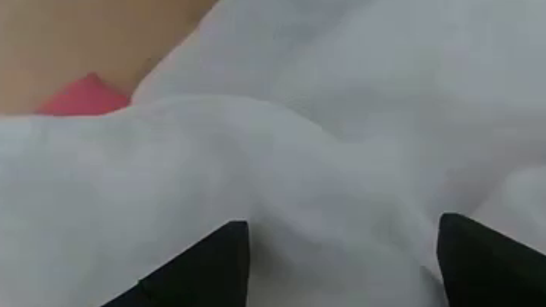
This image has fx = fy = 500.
**Question:** How far does the hand need to go straight ahead to be even with the orange-red sock at x=84, y=101?
Options: 15.0 cm | 7.0 cm
**Answer:** 7.0 cm

**Question:** sideways move needed to align with the orange-red sock at x=84, y=101?
Options: right: 8.5 cm | left: 8.5 cm
**Answer:** left: 8.5 cm

**Question:** How much more forward travel do the fingers need to be level with the white garment at x=342, y=287, in centimetres?
**Answer:** 0.7 cm

**Question:** For the white garment at x=342, y=287, give the up-or-down offset from the gripper's boresight in the wrist image. I need it in centimetres.
**Answer:** Down: 1.7 cm

